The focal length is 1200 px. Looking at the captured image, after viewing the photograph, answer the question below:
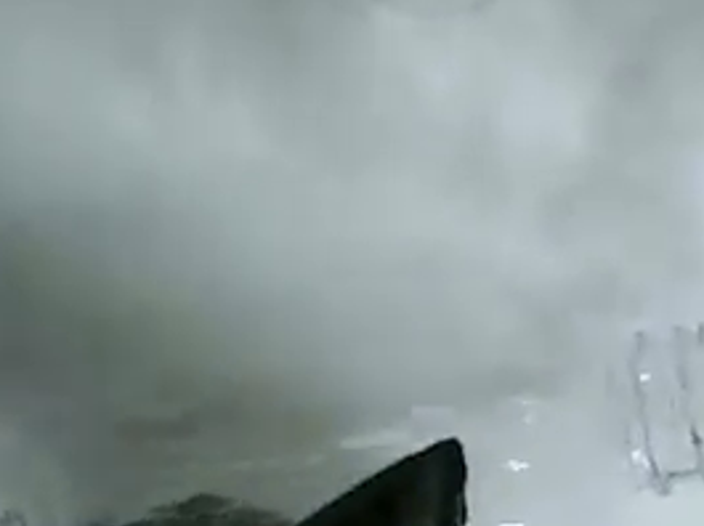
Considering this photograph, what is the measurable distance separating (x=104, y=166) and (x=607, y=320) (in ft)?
0.230

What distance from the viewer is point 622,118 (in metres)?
0.145

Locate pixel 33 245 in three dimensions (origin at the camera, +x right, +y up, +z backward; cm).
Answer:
(-4.4, 0.2, -17.8)

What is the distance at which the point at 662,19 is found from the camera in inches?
5.42

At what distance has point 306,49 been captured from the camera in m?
0.151

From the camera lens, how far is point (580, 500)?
18.2 cm

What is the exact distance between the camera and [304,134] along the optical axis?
0.158 metres

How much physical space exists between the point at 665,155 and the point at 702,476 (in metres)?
0.054

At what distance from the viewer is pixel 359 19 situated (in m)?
0.147

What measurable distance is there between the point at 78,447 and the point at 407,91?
86 mm

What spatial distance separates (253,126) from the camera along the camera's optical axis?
158 mm

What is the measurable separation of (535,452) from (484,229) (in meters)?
0.040

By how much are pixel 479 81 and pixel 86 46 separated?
0.161ft

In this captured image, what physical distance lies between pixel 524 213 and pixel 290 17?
0.124ft

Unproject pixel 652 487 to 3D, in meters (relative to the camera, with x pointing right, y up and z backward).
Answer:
(0.045, -0.034, -0.177)

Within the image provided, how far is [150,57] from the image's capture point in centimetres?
15.6

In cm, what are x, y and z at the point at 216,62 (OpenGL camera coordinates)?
(-1.6, 2.4, -15.4)

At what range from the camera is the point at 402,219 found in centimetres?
16.1
